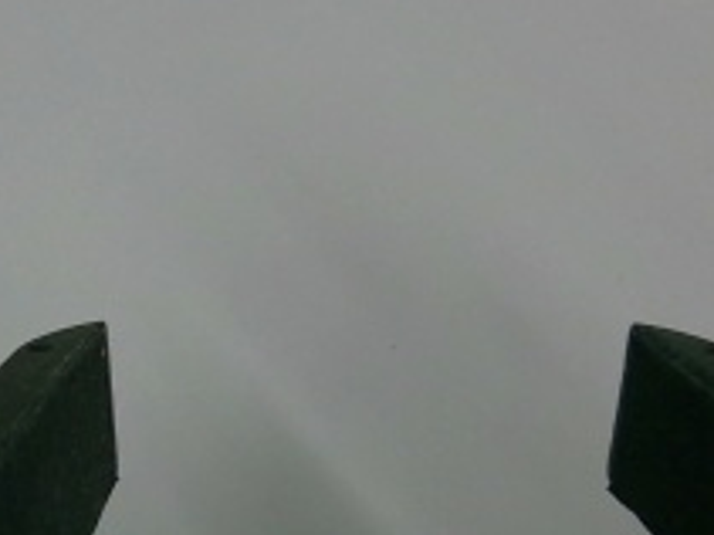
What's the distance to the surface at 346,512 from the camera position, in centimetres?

14.1 centimetres

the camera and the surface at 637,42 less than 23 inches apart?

Yes

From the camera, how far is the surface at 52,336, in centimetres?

8.9 centimetres

